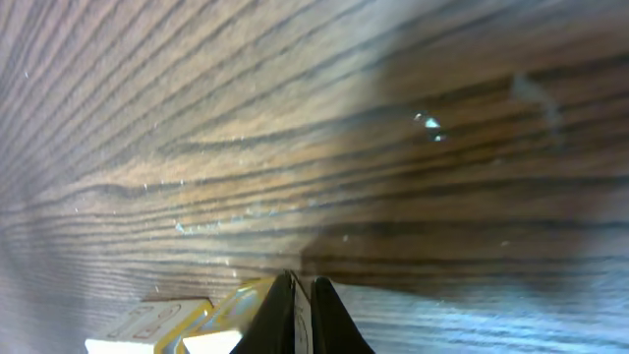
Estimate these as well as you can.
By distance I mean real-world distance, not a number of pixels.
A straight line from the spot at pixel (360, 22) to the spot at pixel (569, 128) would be 49 mm long.
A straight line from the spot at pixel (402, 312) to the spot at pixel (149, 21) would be 123 mm long.
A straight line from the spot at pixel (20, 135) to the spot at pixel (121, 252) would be 90 mm long.
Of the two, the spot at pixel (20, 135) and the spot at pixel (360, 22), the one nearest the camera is the spot at pixel (360, 22).
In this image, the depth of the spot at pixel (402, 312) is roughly 95 mm.
